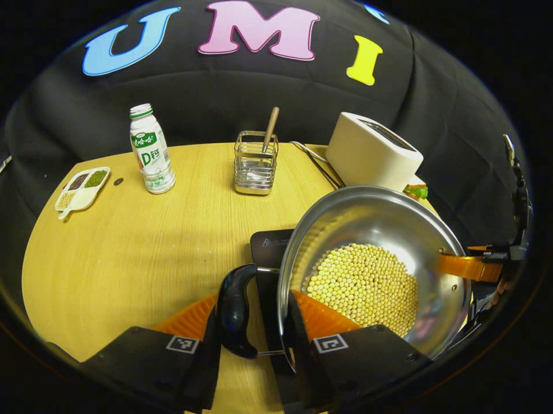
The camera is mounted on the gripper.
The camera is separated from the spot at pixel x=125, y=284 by 18 cm.
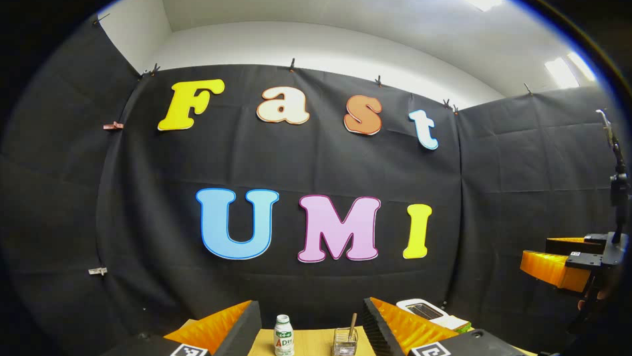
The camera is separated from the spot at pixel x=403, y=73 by 121 cm.
